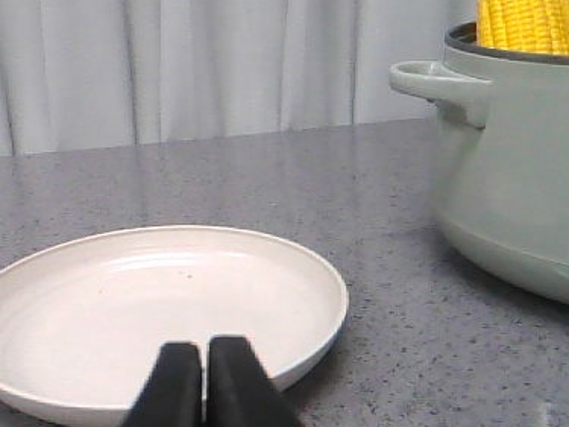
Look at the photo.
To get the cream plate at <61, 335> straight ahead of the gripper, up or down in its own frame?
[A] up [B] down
B
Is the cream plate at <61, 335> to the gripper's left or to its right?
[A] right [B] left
B
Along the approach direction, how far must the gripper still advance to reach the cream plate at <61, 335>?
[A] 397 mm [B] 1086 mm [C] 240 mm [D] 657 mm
C
